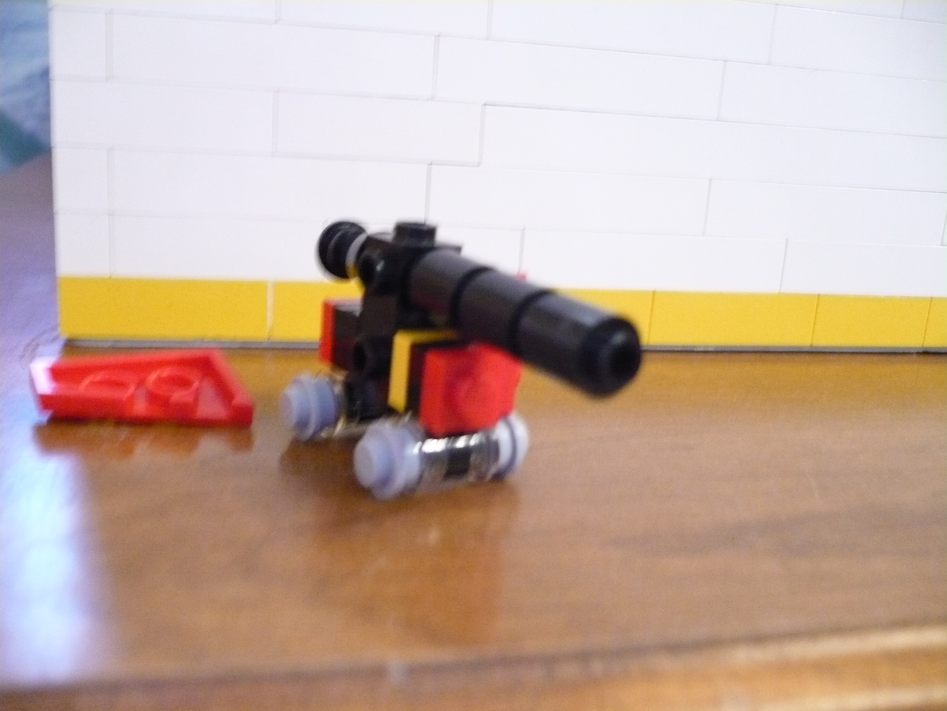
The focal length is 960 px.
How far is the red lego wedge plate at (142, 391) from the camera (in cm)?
12.0
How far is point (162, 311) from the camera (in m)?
0.147
